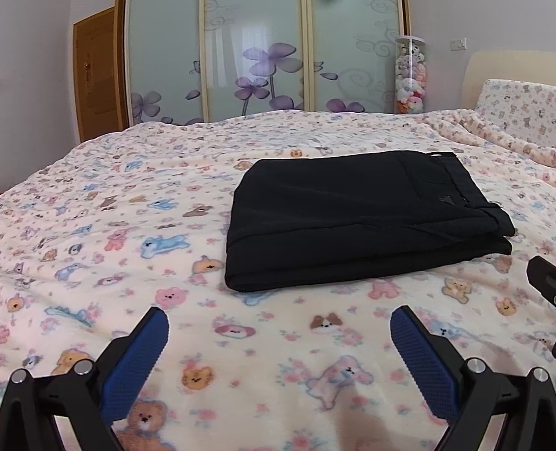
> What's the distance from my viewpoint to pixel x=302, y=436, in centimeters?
About 9.6 centimeters
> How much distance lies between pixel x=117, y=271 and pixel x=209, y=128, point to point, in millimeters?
About 972 millimeters
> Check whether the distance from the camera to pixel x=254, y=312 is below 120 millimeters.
No
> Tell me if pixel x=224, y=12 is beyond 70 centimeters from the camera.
Yes
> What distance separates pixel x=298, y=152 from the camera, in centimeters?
About 54.7 centimeters
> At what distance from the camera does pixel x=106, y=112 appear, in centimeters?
About 222.6 centimeters
